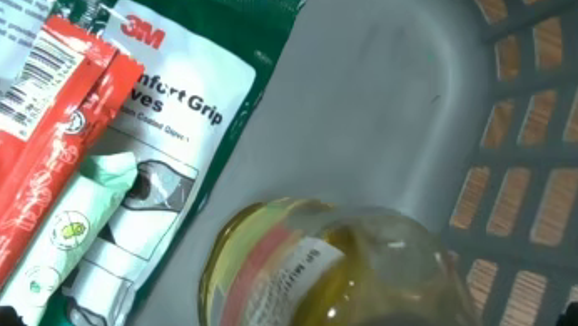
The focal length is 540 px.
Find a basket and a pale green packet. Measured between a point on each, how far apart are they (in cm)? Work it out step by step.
Basket: at (558, 40), depth: about 20.0 cm
Pale green packet: at (96, 191), depth: about 18.1 cm
Gap in the image plane: about 17.3 cm
Depth gap = 20.0 - 18.1 = 1.9 cm
Straight-line distance = sqrt(gap in the image plane^2 + depth gap^2) = sqrt(17.3^2 + 1.9^2) = 17.4 cm
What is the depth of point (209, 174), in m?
0.22
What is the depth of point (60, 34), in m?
0.17
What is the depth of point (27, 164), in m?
0.17
